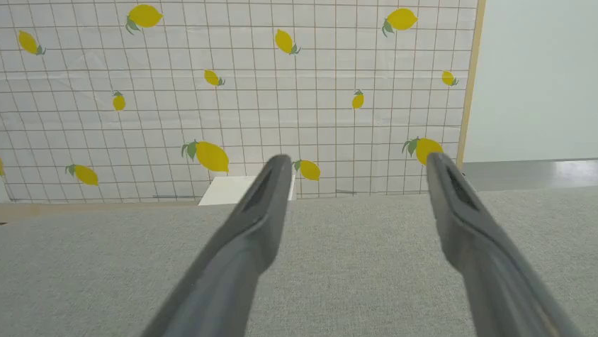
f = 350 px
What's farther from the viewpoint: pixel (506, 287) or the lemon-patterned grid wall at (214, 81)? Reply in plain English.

Of the pair pixel (506, 287) and the lemon-patterned grid wall at (214, 81), the one farther out is the lemon-patterned grid wall at (214, 81).

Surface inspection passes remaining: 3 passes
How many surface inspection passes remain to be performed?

3 passes

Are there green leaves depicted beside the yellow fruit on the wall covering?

Yes, green leaves are depicted beside the yellow fruit.

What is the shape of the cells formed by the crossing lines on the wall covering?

The cells formed by the crossing lines are rectangular.

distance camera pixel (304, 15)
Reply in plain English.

The z-distance from the camera to pixel (304, 15) is 80.9 cm.

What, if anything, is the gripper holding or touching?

The gripper does not appear to be holding or touching anything.

